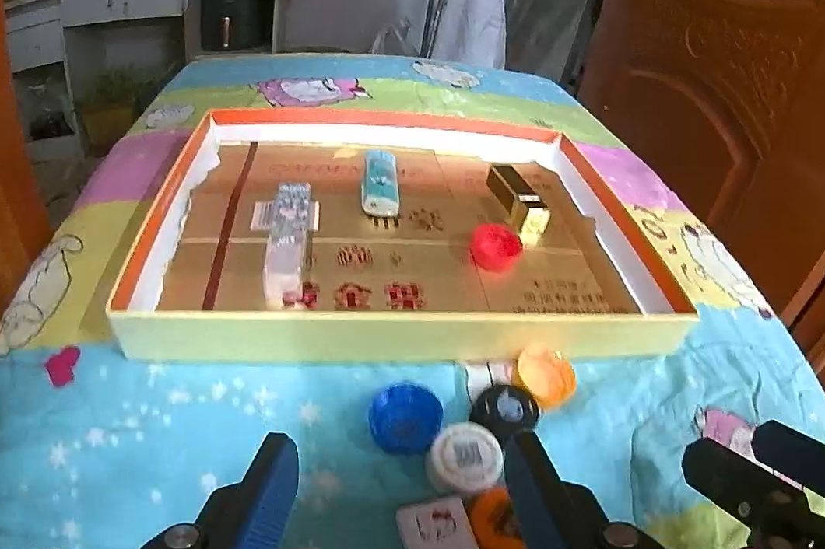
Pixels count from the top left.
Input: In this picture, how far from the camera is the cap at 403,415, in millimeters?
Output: 193 millimeters.
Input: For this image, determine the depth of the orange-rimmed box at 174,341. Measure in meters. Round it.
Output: 0.19 meters.
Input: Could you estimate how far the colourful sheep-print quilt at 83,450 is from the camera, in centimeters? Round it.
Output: 16 centimeters.
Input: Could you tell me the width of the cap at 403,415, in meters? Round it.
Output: 0.03 meters.
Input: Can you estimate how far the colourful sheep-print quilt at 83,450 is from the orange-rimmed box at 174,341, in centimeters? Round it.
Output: 6 centimeters.
